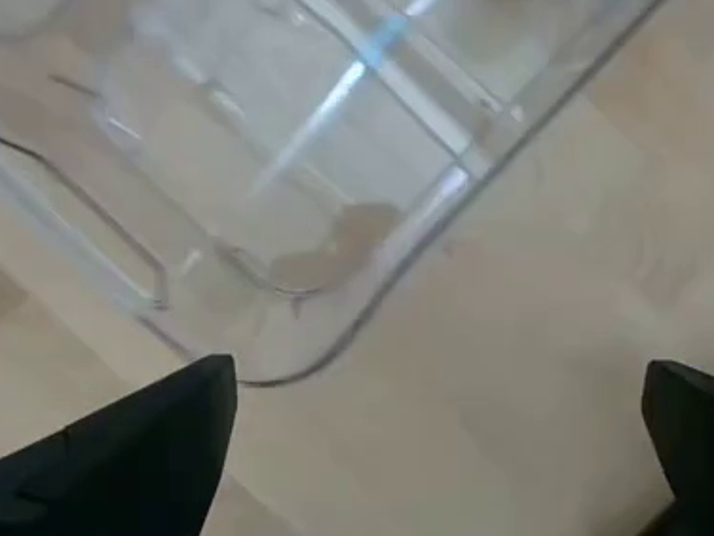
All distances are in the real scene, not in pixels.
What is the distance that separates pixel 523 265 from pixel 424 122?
0.256 feet

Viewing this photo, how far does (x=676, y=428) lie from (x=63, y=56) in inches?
11.01

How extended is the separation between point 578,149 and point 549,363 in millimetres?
98

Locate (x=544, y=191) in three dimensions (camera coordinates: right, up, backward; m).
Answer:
(0.085, 0.035, -0.274)

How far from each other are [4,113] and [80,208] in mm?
53

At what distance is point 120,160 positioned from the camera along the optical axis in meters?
0.28

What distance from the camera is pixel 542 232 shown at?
275 millimetres

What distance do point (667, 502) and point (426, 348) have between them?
13.5 cm

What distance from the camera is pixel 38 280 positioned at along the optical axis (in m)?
0.28

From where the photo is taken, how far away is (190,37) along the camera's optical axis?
0.895 feet

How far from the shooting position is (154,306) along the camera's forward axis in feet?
0.91

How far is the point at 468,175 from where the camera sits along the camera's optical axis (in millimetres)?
274

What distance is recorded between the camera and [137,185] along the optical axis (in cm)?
27.6

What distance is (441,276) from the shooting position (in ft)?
0.91

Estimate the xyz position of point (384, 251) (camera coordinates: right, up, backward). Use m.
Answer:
(0.013, 0.007, -0.276)

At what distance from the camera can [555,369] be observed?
277 mm

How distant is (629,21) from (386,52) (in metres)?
0.11

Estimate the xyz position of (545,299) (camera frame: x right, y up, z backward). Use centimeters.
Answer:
(8.6, -1.4, -27.6)
